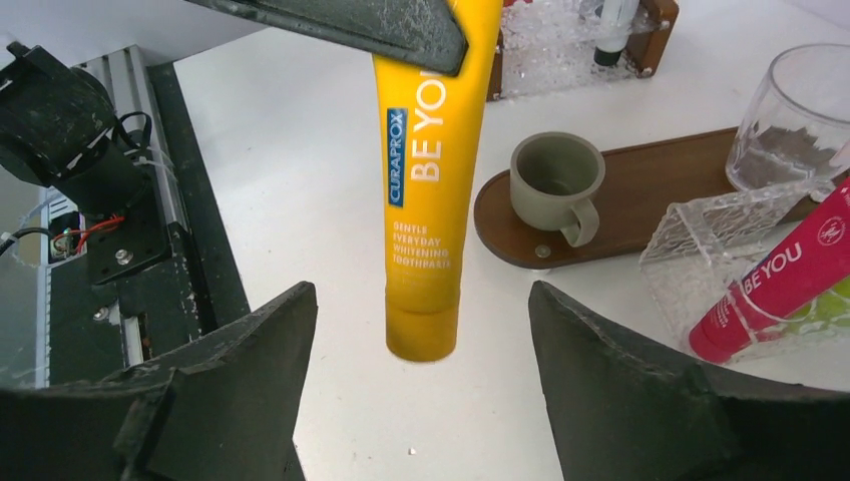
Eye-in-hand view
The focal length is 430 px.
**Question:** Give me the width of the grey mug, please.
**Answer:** 5.9 cm

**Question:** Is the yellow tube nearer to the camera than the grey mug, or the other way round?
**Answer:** the yellow tube

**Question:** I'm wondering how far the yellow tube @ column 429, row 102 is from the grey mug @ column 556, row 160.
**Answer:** 23.1 cm

